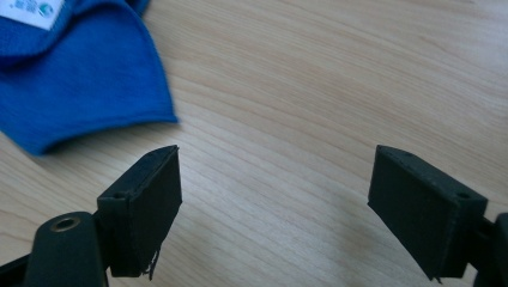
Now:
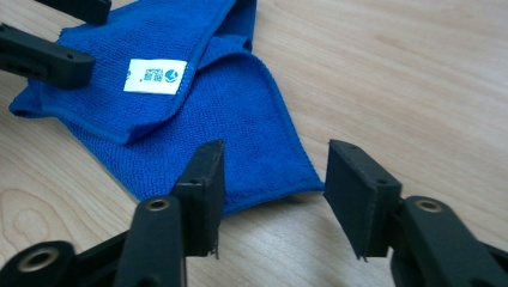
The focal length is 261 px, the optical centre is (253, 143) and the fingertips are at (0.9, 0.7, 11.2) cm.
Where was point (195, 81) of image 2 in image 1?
[72, 25]
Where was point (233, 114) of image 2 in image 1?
[107, 60]
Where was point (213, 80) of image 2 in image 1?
[90, 28]
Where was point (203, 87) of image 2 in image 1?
[79, 33]
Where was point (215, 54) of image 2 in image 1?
[93, 0]
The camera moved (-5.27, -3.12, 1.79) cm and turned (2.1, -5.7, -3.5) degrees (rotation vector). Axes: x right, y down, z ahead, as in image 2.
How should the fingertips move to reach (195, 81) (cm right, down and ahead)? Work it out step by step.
Same point in image 1: (72, 25)
Lens distortion: small
Corrected for the turn = (72, 25) rotated by (-2.1, 5.7, 3.5) degrees = (117, 34)
Shift in x = 117 - 195 = -78 px
Pixels from centre = 117 - 253 = -136 px
Depth = (focal length * move right - pixels from centre * move ahead) / shift = (261 * (-5.27) - (-136) * 1.79) / (-78) = (-1375.47 - (-243.44)) / (-78) = -1132.03 / (-78) = 14.5 cm
Right of the camera = (x - centre x) * depth / focal length = (195 - 253) * 14.5 / 261 = -3.2 cm
Down from the camera = (y - centre y) * depth / focal length = (81 - 143) * 14.5 / 261 = -3.4 cm
Offset = (right, down, depth) - fingertips = (-3.2, -3.4, 14.5) - (0.9, 0.7, 11.2) = (-4.1, -4.1, 3.3) cm
Between the fingers? no
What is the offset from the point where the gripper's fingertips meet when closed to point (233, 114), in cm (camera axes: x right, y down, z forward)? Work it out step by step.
Same point in image 1: (107, 60)
Lens distortion: small
Corrected for the turn = (107, 60) rotated by (-2.1, 5.7, 3.5) degrees = (145, 67)
Shift in x = 145 - 233 = -88 px
Pixels from centre = 145 - 253 = -108 px
Depth = (focal length * move right - pixels from centre * move ahead) / shift = (261 * (-5.27) - (-108) * 1.79) / (-88) = (-1375.47 - (-193.32)) / (-88) = -1182.15 / (-88) = 13.4 cm
Right of the camera = (x - centre x) * depth / focal length = (233 - 253) * 13.4 / 261 = -1.0 cm
Down from the camera = (y - centre y) * depth / focal length = (114 - 143) * 13.4 / 261 = -1.5 cm
Offset = (right, down, depth) - fingertips = (-1.0, -1.5, 13.4) - (0.9, 0.7, 11.2) = (-1.9, -2.2, 2.2) cm
Between the fingers? no
